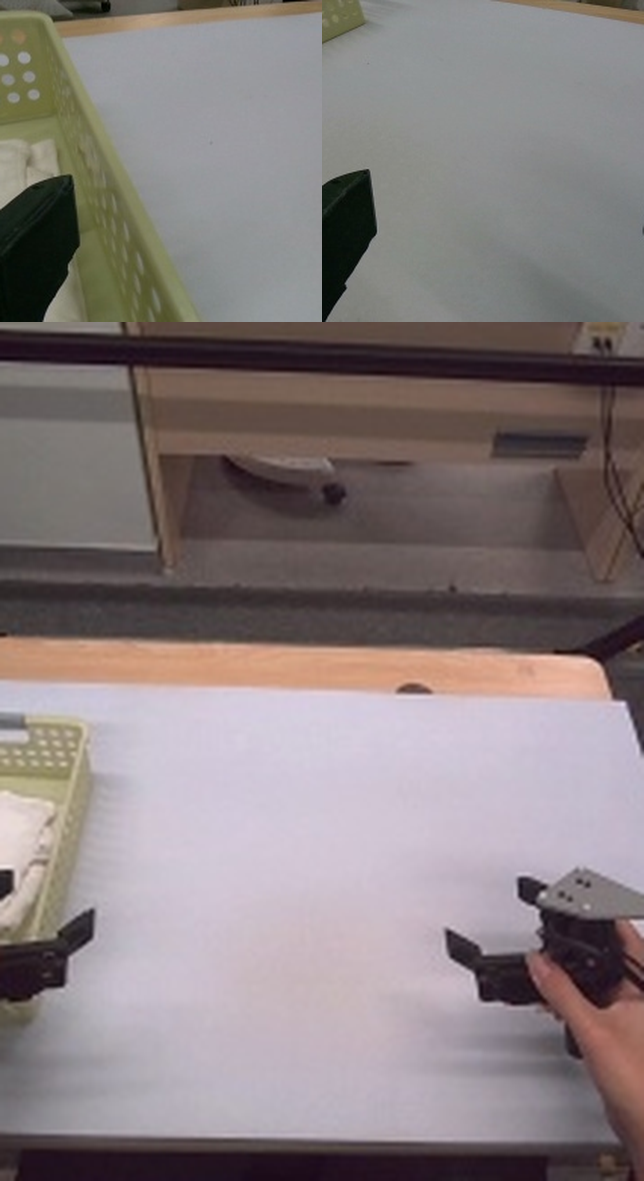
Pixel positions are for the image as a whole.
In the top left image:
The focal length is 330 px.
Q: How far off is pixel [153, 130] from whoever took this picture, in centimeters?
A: 28.3 centimeters
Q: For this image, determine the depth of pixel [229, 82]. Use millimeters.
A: 345 millimeters
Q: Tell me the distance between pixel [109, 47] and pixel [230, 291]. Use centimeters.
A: 30.2 centimeters
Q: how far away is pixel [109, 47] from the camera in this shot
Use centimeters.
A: 38.4 centimeters
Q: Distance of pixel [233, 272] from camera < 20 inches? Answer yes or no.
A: Yes
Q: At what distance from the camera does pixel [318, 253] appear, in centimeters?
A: 20.4 centimeters
